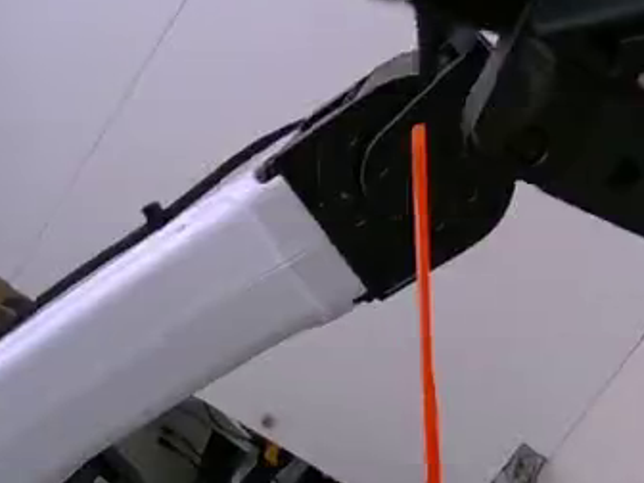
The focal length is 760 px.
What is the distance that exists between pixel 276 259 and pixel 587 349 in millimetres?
650

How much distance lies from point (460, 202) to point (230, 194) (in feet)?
0.25

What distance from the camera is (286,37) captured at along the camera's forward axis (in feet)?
2.52

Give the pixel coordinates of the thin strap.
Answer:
(426,315)

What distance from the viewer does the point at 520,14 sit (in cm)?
13.4

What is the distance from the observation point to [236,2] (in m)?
0.77

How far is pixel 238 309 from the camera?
0.26 metres

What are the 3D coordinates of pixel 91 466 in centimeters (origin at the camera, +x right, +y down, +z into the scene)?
(-10.3, 10.2, 35.2)

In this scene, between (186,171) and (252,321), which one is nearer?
(252,321)

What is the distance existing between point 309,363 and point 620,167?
2.299 feet

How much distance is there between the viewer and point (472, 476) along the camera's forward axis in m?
0.84

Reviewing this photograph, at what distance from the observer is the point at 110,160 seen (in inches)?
31.52

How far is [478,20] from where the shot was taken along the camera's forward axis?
141 mm

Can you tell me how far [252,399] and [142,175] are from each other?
264 millimetres

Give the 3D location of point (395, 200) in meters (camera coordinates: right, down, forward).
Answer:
(0.023, -0.012, 0.227)

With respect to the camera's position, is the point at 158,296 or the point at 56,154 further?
the point at 56,154

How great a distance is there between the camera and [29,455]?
0.30m

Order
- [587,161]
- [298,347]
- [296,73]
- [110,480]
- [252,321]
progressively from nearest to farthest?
1. [587,161]
2. [252,321]
3. [110,480]
4. [296,73]
5. [298,347]
